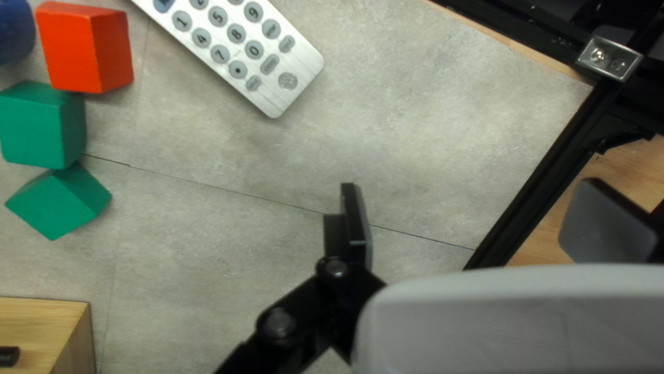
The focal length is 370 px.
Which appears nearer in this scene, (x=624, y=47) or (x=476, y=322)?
(x=476, y=322)

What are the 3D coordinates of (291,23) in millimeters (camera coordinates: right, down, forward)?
(-23, -99, 222)

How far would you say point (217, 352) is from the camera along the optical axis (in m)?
0.37

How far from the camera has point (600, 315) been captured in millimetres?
70

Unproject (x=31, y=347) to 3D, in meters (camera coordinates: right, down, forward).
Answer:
(-0.215, 0.114, 0.268)

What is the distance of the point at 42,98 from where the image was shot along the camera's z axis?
202 millimetres

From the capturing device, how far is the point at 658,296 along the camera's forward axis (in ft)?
0.24

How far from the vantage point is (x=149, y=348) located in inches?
13.99

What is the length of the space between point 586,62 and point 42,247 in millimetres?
408

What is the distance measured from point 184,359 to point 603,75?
0.42 metres

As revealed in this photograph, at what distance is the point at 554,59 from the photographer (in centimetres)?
24.9

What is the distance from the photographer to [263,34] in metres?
0.20

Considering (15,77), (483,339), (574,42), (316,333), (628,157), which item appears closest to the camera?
(483,339)

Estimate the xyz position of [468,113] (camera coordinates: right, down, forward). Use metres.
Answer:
(0.098, -0.054, 0.264)

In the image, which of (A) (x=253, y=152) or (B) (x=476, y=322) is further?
(A) (x=253, y=152)

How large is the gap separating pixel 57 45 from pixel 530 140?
1.001 feet

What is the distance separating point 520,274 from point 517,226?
25.8cm

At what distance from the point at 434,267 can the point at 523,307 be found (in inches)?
11.01

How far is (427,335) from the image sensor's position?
0.231ft

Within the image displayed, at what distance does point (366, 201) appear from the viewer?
0.969 feet

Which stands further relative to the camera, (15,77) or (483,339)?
(15,77)

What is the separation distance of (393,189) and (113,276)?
0.780 ft

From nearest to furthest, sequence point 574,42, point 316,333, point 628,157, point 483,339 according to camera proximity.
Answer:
point 483,339 → point 316,333 → point 574,42 → point 628,157
